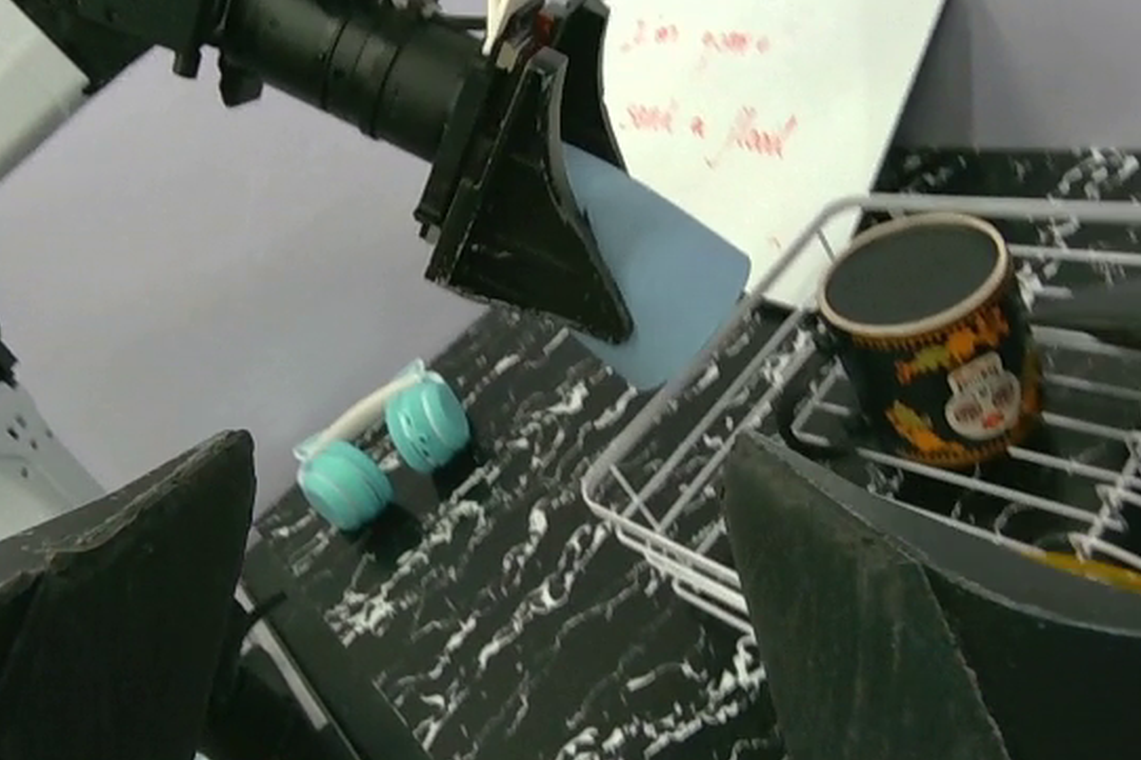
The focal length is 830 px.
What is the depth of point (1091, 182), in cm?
65.0
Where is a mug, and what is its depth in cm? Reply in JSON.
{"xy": [918, 316], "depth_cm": 43.8}
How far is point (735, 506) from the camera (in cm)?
14.1
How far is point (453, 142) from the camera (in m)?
0.322
